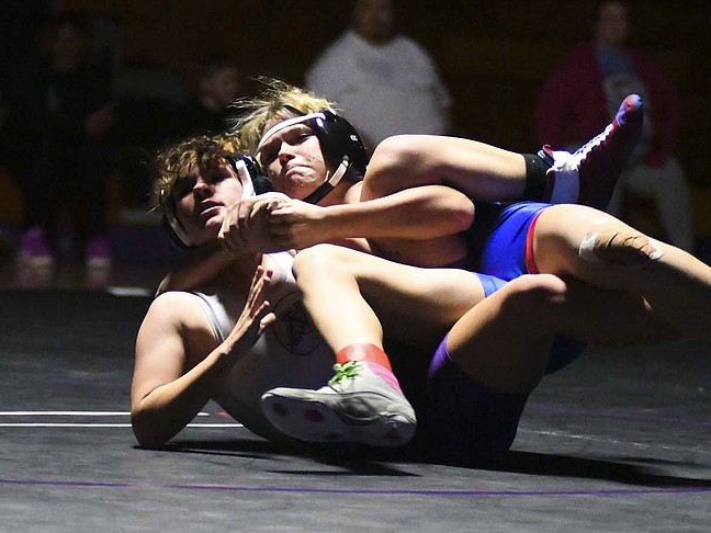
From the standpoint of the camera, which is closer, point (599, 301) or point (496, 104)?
point (599, 301)

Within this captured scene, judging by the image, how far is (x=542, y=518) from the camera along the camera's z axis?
5.43 metres

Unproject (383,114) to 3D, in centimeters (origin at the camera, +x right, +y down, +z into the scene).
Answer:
(12, -66, 1711)

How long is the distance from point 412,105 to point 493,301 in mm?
11193

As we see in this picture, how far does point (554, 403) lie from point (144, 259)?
9.78 metres

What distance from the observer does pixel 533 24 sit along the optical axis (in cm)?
2119

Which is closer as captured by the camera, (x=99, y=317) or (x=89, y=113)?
(x=99, y=317)

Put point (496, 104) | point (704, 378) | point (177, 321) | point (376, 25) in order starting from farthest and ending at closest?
point (496, 104), point (376, 25), point (704, 378), point (177, 321)

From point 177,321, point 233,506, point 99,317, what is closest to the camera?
point 233,506

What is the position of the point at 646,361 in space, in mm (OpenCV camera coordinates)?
(787, 256, 10724)

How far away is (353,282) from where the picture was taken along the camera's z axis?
6199 mm

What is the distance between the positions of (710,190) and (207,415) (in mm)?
11846

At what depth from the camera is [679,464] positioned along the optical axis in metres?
6.76

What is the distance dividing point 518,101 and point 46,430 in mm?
13516

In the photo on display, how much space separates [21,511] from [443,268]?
5.03ft

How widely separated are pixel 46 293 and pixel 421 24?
746 cm

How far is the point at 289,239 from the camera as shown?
634 centimetres

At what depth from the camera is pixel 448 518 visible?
17.5 feet

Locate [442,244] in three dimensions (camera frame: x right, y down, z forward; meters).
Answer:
(0.15, -0.04, 6.65)

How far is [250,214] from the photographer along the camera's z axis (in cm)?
629

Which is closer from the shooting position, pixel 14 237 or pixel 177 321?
pixel 177 321

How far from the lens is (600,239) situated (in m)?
5.88

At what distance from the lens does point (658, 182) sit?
18.2 m
